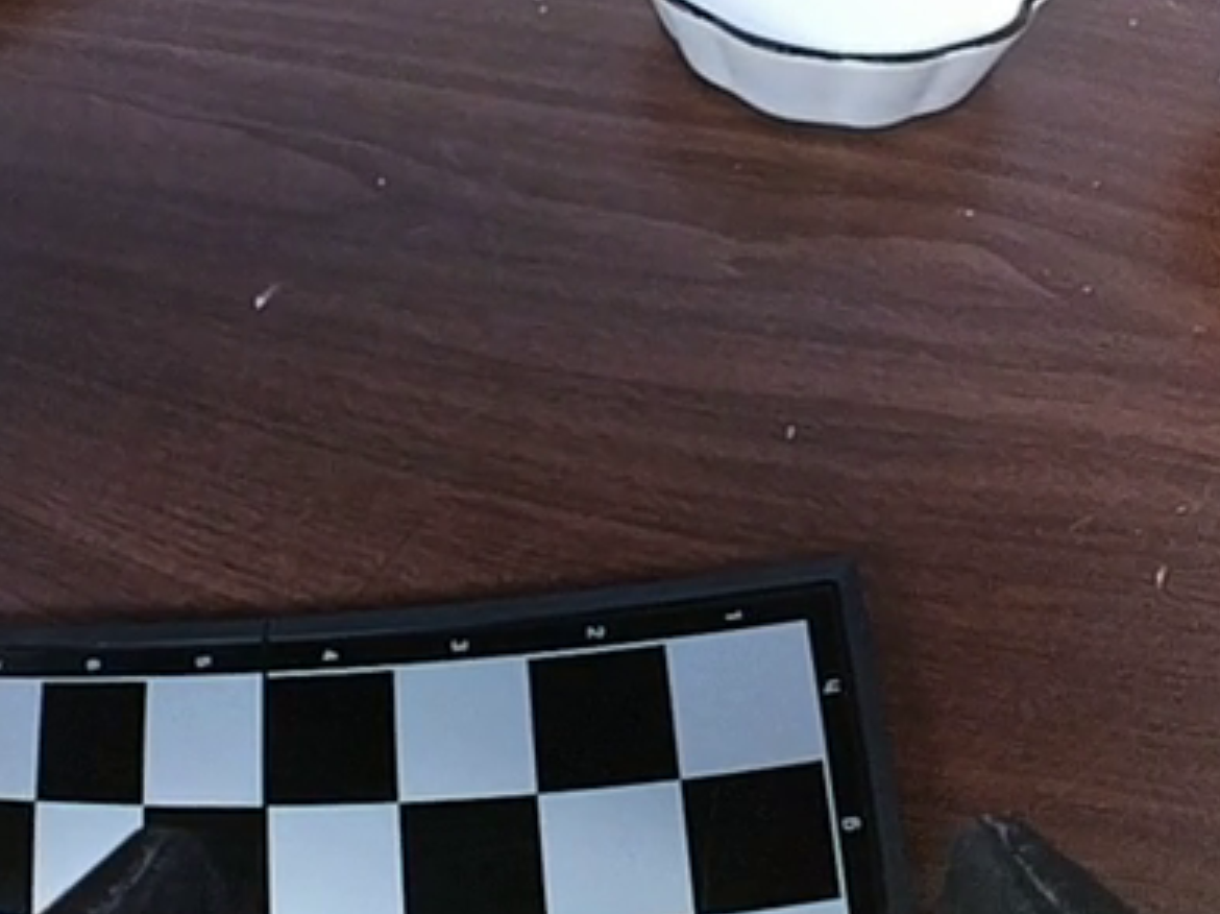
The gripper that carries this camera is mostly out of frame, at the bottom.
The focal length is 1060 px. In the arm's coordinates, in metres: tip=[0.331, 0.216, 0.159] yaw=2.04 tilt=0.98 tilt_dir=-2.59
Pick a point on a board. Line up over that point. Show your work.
Board: at (558, 837)
Going straight down, the gripper lands at: (654, 909)
Offset right in the picture ≈ -0.021 m
Offset up in the picture ≈ 0.016 m
Picture right, in the arm's axes = (cos(yaw), sin(yaw)) = (cos(2.04), sin(2.04)) = (-0.452, 0.892)
Picture up, in the arm's axes = (-sin(yaw), cos(yaw)) = (-0.892, -0.452)
Move = offset right * picture right + offset up * picture up = -0.021 * (-0.452, 0.892) + 0.016 * (-0.892, -0.452) = (-0.005, -0.026) m
Goal = tip + move = (0.331, 0.216) + (-0.005, -0.026) = (0.326, 0.190) m
Distance to move = sqrt((-0.005)^2 + (-0.026)^2) = 0.026 m
Lined up before moving (within 0.02 m)? 0.026 >= 0.02, so no
